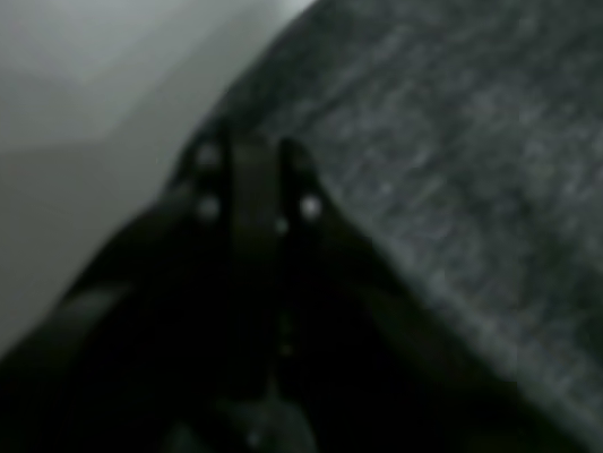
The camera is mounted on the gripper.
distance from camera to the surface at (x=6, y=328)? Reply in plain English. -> The surface at (x=6, y=328) lies at roughly 10.1 centimetres from the camera.
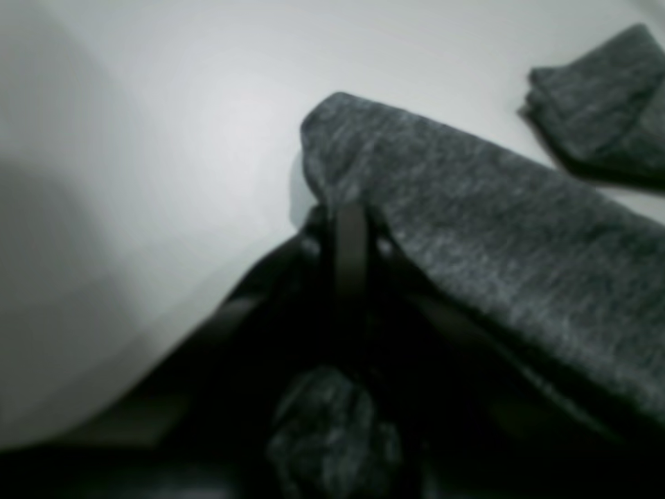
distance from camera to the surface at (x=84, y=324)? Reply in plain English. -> The surface at (x=84, y=324) lies at roughly 11.6 centimetres from the camera.
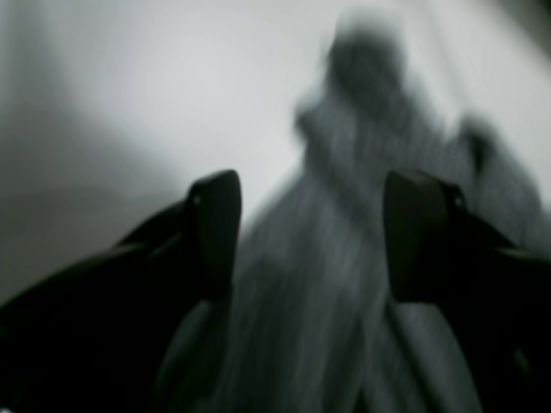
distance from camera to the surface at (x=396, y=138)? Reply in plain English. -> The surface at (x=396, y=138) lies at roughly 21.6 centimetres from the camera.
